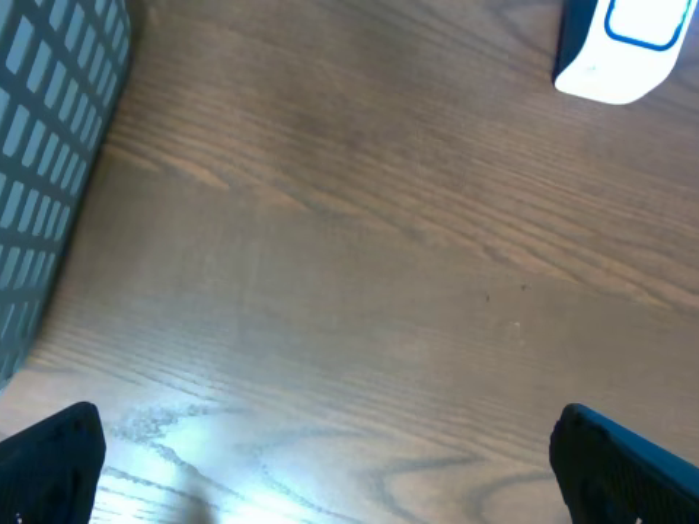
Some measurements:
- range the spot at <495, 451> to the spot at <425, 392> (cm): 9
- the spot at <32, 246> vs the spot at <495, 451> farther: spot at <495, 451>
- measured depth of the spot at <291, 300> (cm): 42
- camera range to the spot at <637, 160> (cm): 50
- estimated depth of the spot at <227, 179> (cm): 42
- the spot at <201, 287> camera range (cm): 41
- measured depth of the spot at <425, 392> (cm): 44
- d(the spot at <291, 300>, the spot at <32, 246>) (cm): 21
